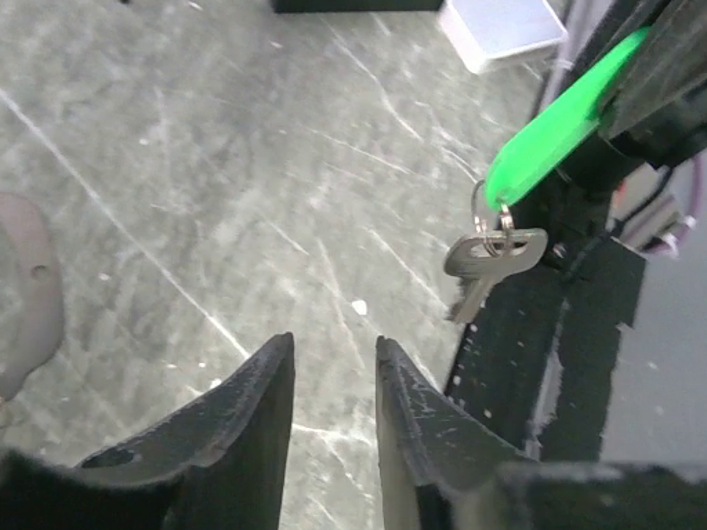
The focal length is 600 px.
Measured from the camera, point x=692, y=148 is 0.38 metres away.
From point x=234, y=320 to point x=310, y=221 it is 0.09 metres.
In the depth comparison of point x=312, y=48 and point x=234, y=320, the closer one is point x=234, y=320.
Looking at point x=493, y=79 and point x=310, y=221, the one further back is point x=493, y=79.
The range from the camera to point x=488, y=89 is 0.51 metres.
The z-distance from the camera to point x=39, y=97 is 0.39 metres.
